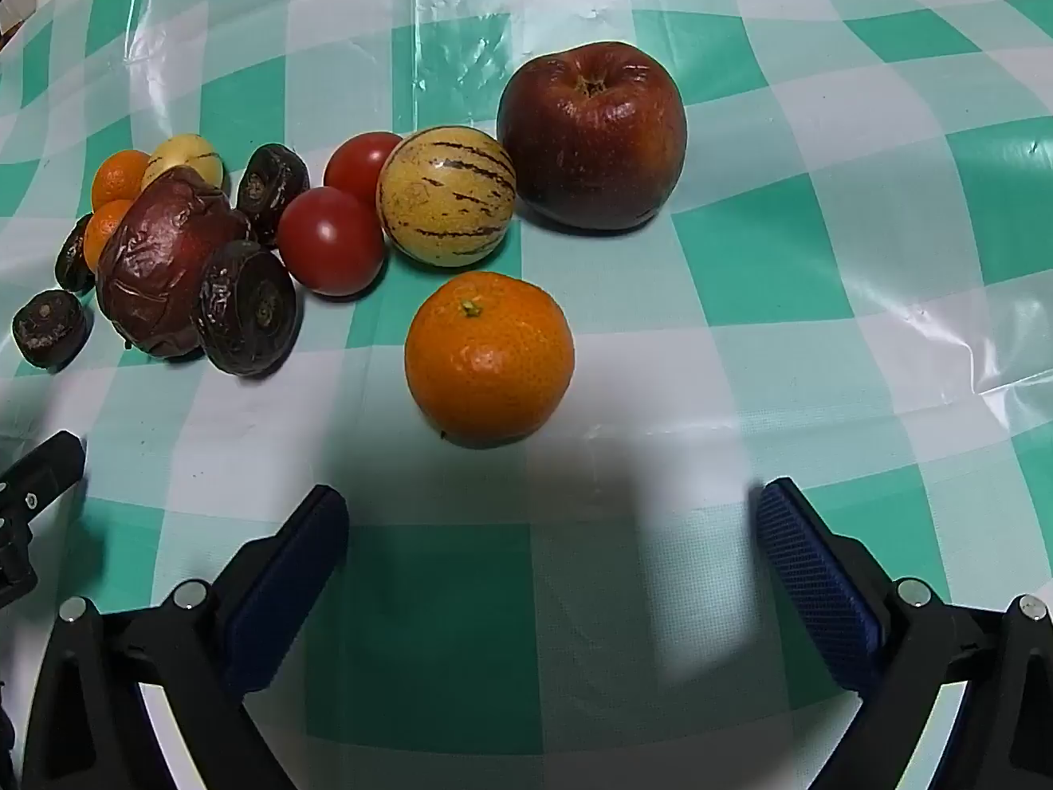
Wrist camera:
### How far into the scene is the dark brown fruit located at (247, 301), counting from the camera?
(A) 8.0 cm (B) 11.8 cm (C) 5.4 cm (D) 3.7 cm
B

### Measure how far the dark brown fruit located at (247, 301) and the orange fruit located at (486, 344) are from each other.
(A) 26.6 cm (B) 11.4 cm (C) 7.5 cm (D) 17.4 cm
C

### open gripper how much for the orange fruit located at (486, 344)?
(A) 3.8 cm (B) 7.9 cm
A

